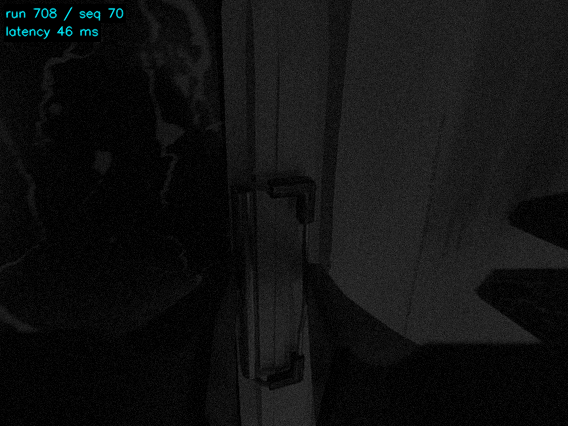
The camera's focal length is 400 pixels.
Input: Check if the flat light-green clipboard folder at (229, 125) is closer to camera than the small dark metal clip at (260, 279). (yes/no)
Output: yes
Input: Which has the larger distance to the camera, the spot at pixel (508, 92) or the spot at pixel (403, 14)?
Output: the spot at pixel (508, 92)
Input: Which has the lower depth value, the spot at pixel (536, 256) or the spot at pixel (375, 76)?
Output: the spot at pixel (375, 76)
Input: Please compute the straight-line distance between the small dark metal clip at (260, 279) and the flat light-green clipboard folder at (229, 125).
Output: ~5.8cm
